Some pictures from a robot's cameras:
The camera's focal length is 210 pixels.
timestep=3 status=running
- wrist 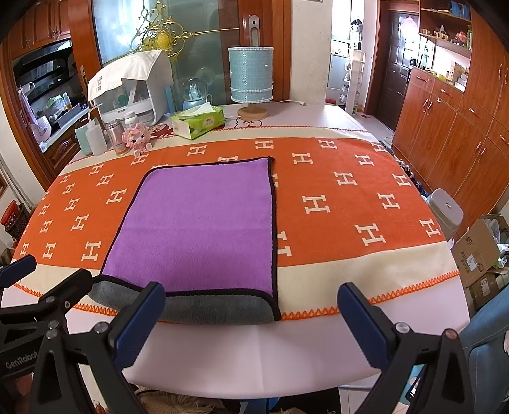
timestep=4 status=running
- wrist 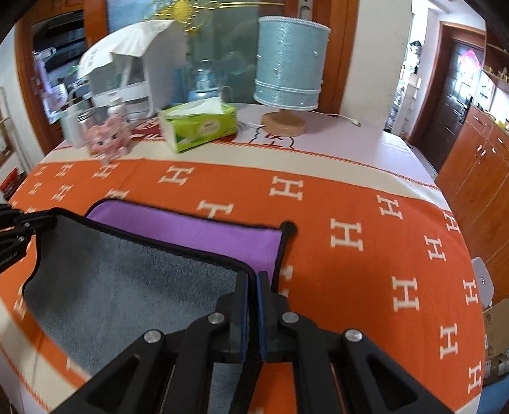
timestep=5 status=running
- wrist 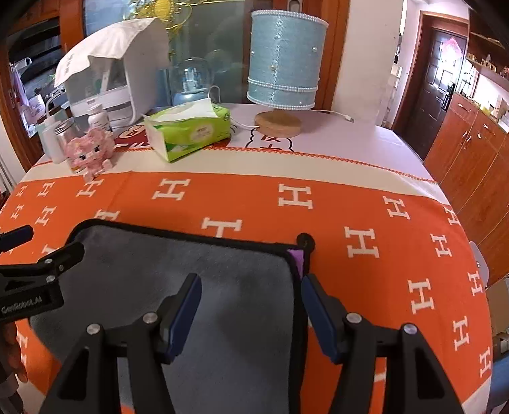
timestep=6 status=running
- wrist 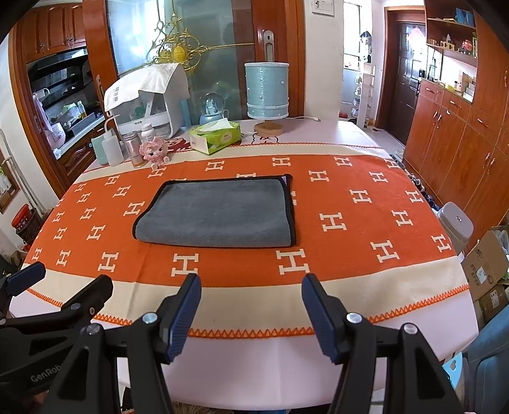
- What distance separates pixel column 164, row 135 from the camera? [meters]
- Roughly 0.719 meters.
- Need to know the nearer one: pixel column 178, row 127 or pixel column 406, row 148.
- Pixel column 178, row 127.
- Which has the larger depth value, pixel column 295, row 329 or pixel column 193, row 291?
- Pixel column 295, row 329.
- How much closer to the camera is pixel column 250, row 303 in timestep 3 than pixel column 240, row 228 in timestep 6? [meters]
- 0.126 meters.
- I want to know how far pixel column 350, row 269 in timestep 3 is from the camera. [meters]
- Roughly 0.279 meters.
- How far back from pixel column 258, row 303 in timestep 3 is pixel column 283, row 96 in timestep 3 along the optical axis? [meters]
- Roughly 0.539 meters.
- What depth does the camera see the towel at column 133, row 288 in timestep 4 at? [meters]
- Roughly 0.135 meters.
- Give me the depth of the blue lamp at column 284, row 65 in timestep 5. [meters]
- Roughly 0.286 meters.
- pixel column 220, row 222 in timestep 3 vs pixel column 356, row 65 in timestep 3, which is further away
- Pixel column 356, row 65 in timestep 3.
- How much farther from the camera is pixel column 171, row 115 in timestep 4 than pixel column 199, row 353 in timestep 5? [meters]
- 0.191 meters.
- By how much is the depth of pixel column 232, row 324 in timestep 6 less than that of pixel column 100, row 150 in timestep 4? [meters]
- 0.079 meters.
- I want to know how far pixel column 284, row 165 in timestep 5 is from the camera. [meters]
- Roughly 0.328 meters.
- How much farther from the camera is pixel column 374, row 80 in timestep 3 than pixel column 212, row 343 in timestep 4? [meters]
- 2.273 meters.
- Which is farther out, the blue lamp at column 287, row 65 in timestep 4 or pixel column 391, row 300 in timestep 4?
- The blue lamp at column 287, row 65 in timestep 4.
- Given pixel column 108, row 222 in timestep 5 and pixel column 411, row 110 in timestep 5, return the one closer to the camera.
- Pixel column 108, row 222 in timestep 5.
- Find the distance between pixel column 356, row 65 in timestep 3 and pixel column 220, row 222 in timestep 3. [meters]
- Roughly 3.238 meters.
